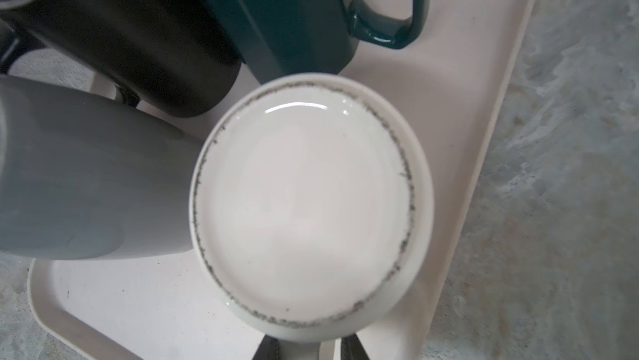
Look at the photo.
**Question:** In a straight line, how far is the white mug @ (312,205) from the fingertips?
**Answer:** about 5.2 centimeters

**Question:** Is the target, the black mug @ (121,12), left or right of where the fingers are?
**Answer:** left

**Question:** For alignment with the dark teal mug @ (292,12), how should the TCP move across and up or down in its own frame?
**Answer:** 0.9 centimeters to the left, 10.6 centimeters up

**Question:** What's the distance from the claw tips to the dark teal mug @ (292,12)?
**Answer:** about 12.8 centimeters

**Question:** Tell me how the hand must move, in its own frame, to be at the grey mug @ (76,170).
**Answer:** 9.0 centimeters to the left, 5.4 centimeters up, 2.7 centimeters forward

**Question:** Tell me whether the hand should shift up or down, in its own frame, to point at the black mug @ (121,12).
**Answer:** up

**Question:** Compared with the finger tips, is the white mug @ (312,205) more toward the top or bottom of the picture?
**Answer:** top

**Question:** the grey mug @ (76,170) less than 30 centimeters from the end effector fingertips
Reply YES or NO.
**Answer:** YES

